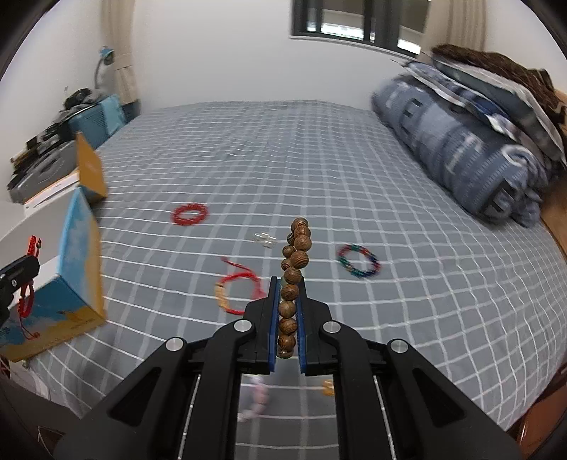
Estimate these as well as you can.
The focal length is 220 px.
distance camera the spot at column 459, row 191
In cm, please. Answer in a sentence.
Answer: The camera sees the spot at column 459, row 191 at a depth of 47.2 cm.
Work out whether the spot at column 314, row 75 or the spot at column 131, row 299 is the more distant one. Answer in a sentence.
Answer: From the camera's viewpoint, the farther of the spot at column 314, row 75 and the spot at column 131, row 299 is the spot at column 314, row 75.
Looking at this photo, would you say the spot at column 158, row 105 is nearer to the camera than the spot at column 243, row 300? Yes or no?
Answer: No.
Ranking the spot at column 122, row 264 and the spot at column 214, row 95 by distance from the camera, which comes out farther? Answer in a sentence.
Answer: Ranking the spot at column 122, row 264 and the spot at column 214, row 95 by depth, the farther comes out as the spot at column 214, row 95.
